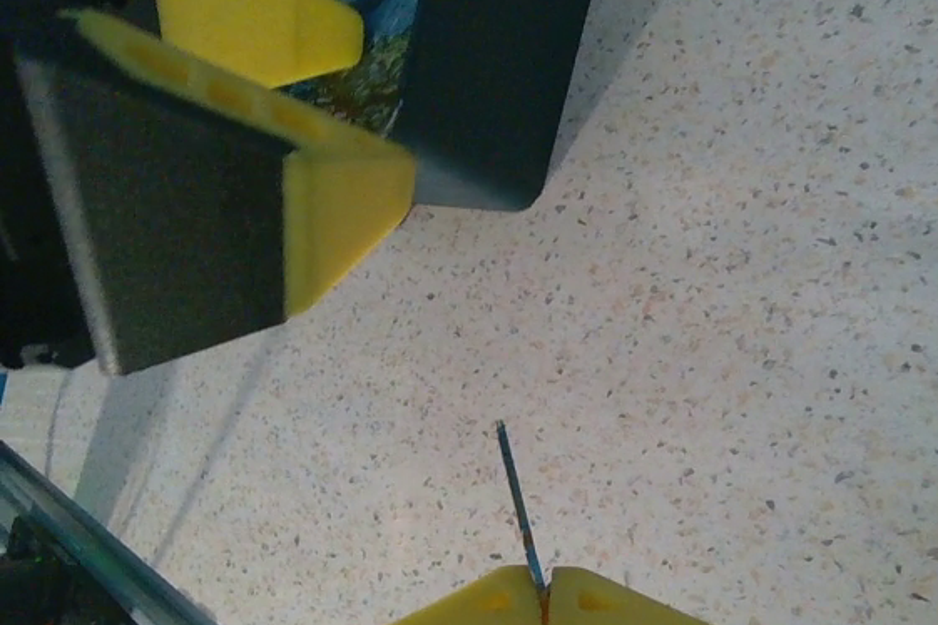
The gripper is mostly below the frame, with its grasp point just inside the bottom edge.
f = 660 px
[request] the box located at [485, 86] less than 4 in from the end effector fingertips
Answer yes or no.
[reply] no
